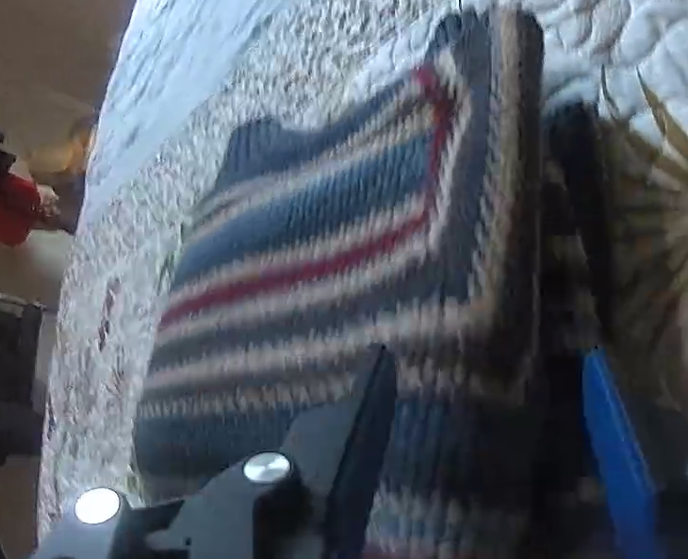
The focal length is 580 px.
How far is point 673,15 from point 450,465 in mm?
177

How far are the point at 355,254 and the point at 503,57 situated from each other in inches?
3.14

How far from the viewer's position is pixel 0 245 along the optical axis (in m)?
2.269

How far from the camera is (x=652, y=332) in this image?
159 mm

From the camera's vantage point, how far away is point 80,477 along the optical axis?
696 mm

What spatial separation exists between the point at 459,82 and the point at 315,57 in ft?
0.962

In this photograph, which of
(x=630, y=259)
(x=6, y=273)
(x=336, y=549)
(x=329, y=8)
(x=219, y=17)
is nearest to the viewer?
(x=336, y=549)

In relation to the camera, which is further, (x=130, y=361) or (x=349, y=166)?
(x=130, y=361)

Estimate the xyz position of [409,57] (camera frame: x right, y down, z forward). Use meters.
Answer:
(0.035, -0.130, 0.322)

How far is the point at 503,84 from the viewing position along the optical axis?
0.536ft

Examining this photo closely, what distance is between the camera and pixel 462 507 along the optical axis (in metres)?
0.131

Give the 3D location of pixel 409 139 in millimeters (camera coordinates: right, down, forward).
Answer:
(22, -48, 193)

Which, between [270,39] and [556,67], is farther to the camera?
[270,39]

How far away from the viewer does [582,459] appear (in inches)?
5.49

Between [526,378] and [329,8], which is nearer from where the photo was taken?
[526,378]

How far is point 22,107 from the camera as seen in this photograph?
2530 mm

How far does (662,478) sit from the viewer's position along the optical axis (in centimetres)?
6.9

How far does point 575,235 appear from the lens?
162 mm

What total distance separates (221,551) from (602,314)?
149 mm

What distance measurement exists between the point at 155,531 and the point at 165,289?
20.78 inches

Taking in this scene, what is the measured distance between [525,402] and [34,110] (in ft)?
10.071

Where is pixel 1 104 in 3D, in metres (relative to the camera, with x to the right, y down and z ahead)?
(-1.776, -0.787, 2.443)

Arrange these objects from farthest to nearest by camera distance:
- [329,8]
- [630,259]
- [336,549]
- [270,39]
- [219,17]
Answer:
1. [219,17]
2. [270,39]
3. [329,8]
4. [630,259]
5. [336,549]
